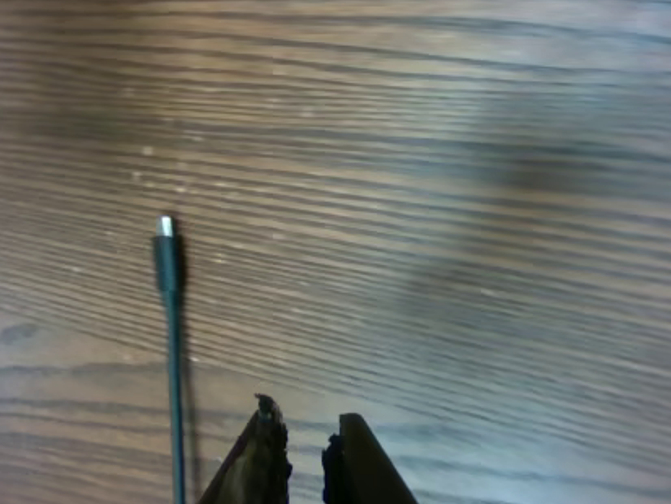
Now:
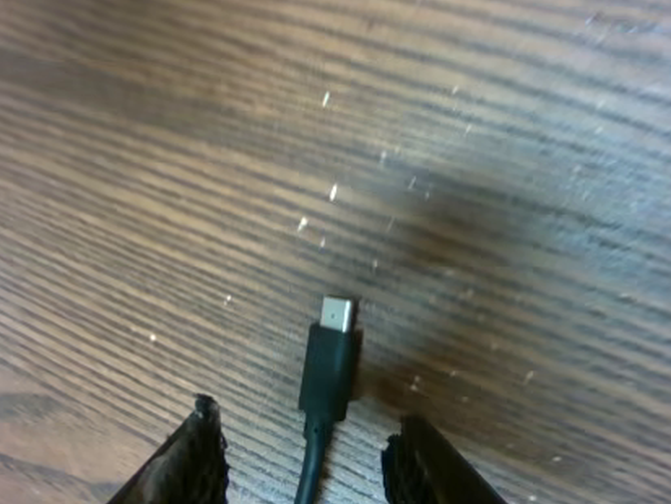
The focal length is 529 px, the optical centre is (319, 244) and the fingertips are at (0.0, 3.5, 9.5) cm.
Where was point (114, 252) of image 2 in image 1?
[40, 222]
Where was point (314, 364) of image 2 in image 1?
[156, 260]
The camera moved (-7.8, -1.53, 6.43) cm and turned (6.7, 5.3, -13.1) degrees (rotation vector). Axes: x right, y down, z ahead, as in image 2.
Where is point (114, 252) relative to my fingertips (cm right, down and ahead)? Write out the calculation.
Match in image 1: (40, 222)
Lens distortion: small
Corrected for the turn = (40, 222) rotated by (-6.7, -5.3, 13.1) degrees = (-18, 212)
Shift in x = -18 - 114 = -132 px
Pixels from centre = -18 - 319 = -337 px
Depth = (focal length * move right - pixels from centre * move ahead) / shift = (529 * (-7.8) - (-337) * 6.43) / (-132) = (-4126.2 - (-2166.91)) / (-132) = -1959.29 / (-132) = 14.8 cm
Right of the camera = (x - centre x) * depth / focal length = (114 - 319) * 14.8 / 529 = -5.7 cm
Down from the camera = (y - centre y) * depth / focal length = (252 - 244) * 14.8 / 529 = 0.2 cm
From the fingertips = (right, down, depth) - fingertips = (-5.7, 0.2, 14.8) - (0.0, 3.5, 9.5) = (-5.7, -3.3, 5.3) cm
Between the fingers? no
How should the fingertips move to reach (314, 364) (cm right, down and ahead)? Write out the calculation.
Match in image 1: (156, 260)
Lens distortion: small
Corrected for the turn = (156, 260) rotated by (-6.7, -5.3, 13.1) degrees = (93, 279)
Shift in x = 93 - 314 = -221 px
Pixels from centre = 93 - 319 = -226 px
Depth = (focal length * move right - pixels from centre * move ahead) / shift = (529 * (-7.8) - (-226) * 6.43) / (-221) = (-4126.2 - (-1453.18)) / (-221) = -2673.02 / (-221) = 12.1 cm
Right of the camera = (x - centre x) * depth / focal length = (314 - 319) * 12.1 / 529 = -0.1 cm
Down from the camera = (y - centre y) * depth / focal length = (364 - 244) * 12.1 / 529 = 2.7 cm
From the fingertips = (right, down, depth) - fingertips = (-0.1, 2.7, 12.1) - (0.0, 3.5, 9.5) = (-0.1, -0.8, 2.6) cm
Between the fingers? no
